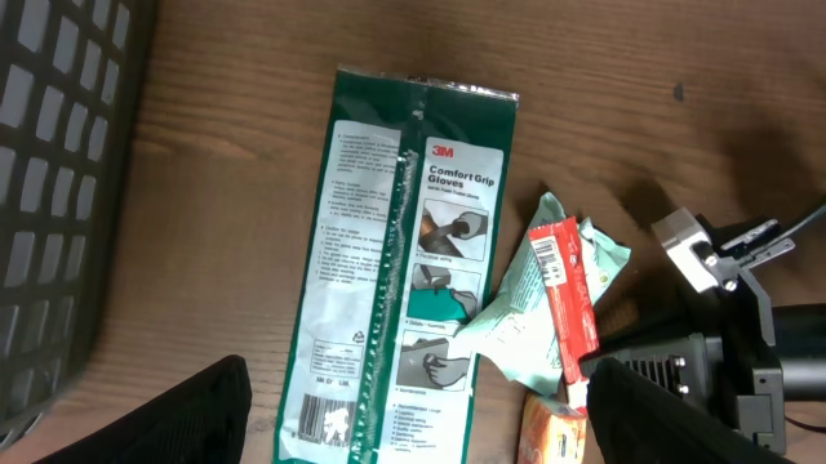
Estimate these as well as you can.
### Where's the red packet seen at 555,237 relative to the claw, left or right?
right

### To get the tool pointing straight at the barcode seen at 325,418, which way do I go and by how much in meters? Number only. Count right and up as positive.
(-0.060, -0.162)

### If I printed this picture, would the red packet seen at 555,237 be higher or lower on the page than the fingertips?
higher

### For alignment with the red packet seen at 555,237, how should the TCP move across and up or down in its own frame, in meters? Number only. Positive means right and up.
(0.094, -0.056)

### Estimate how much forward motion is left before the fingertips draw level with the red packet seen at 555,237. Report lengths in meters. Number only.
0.183

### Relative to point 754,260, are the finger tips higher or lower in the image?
lower

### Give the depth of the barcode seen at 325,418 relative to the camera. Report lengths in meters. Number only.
0.279

